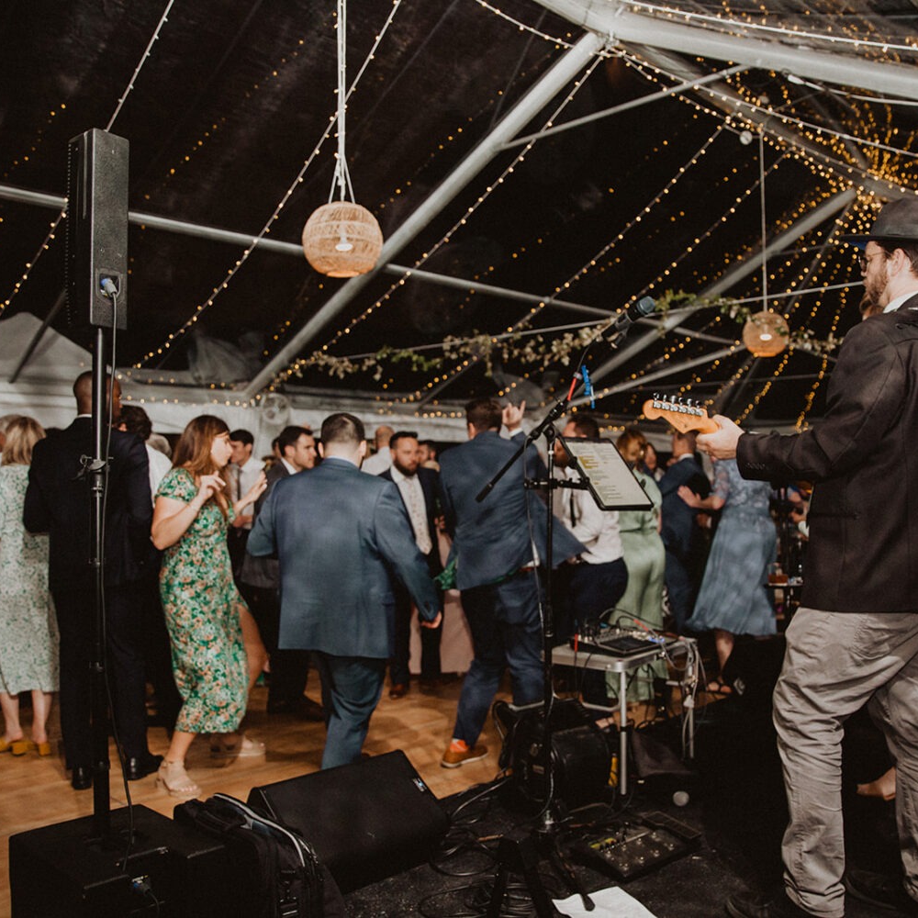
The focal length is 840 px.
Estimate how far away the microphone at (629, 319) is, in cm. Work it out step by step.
Edge pixels: (606, 341), (653, 298)
Real size parallel to the image plane: about 19.7 cm
Size in the image = sqrt((653 - 606)^2 + (341 - 298)^2) = 64 px
Distance = focal length * real size / size in the image = 840 * 19.7 / 64 = 258.6 cm
